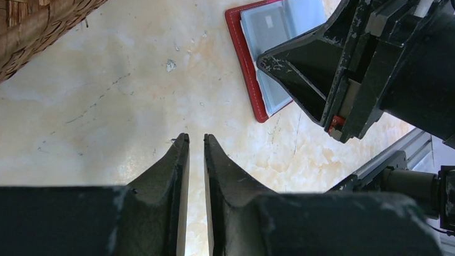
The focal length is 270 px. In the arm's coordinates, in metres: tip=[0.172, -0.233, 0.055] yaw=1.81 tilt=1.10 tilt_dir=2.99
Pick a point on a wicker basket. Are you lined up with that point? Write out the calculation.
Wicker basket: at (7, 2)
Where the gripper would land, going straight down: (156, 139)
Gap right in the image ~ -0.089 m
Gap up in the image ~ 0.069 m
Image right, in the arm's axes = (cos(yaw), sin(yaw)) = (cos(1.81), sin(1.81)) = (-0.237, 0.972)
Image up, in the arm's axes = (-sin(yaw), cos(yaw)) = (-0.972, -0.237)
Move = gap right * image right + gap up * image up = -0.089 * (-0.237, 0.972) + 0.069 * (-0.972, -0.237) = (-0.046, -0.103) m
Target = tip + move = (0.172, -0.233) + (-0.046, -0.103) = (0.126, -0.336) m
Length of the move = sqrt((-0.046)**2 + (-0.103)**2) = 0.113 m
Lined up (within 0.02 m)? 0.113 >= 0.02, so no
